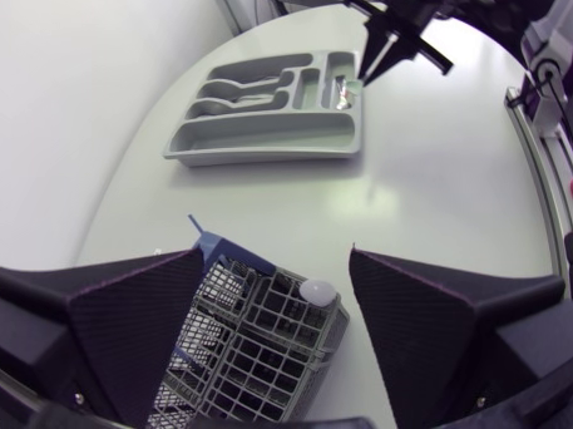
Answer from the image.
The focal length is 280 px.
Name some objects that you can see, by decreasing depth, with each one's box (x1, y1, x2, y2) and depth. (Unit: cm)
- gray cutlery tray: [163, 51, 362, 167]; 47.8 cm
- gray dishwasher cutlery basket: [148, 231, 349, 429]; 21.2 cm

